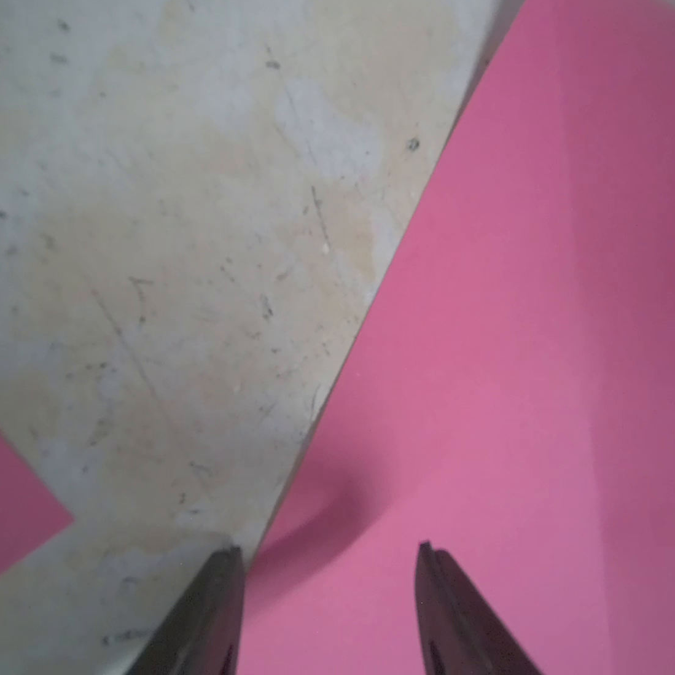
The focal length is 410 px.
The hand-frame displacement from the fingertips to the paper @ (x=608, y=412) is 4 inches to the right, 0 inches up and 2 inches forward.
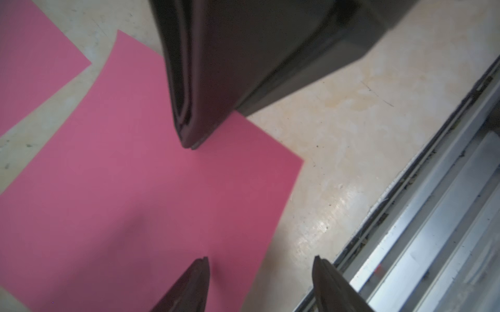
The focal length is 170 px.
The hand-frame displacement from the fingertips to the pink paper @ (x=120, y=205) is 4 inches to the left, 0 inches up and 1 inch forward.
